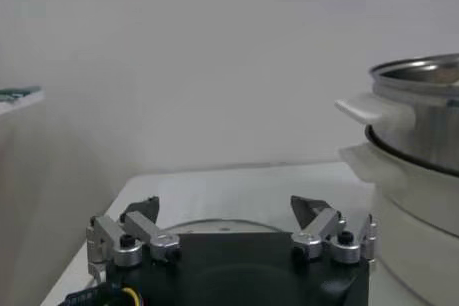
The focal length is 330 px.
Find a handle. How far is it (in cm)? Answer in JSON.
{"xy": [371, 109], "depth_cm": 31.2}
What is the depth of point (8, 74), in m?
0.686
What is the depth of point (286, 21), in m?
0.623
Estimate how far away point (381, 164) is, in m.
0.326
